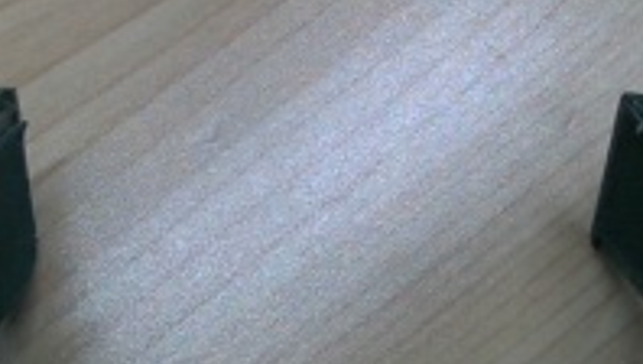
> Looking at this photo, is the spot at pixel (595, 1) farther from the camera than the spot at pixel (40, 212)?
yep
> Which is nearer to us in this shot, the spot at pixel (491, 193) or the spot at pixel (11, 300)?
From the camera's viewpoint, the closer of the spot at pixel (491, 193) and the spot at pixel (11, 300) is the spot at pixel (11, 300).
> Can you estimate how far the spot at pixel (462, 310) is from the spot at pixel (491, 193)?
Straight-line distance, the spot at pixel (491, 193) to the spot at pixel (462, 310): 19 mm.
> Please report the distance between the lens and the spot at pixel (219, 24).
The estimated depth of the spot at pixel (219, 24) from the camera is 115 mm.
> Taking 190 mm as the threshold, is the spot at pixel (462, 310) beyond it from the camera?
nope
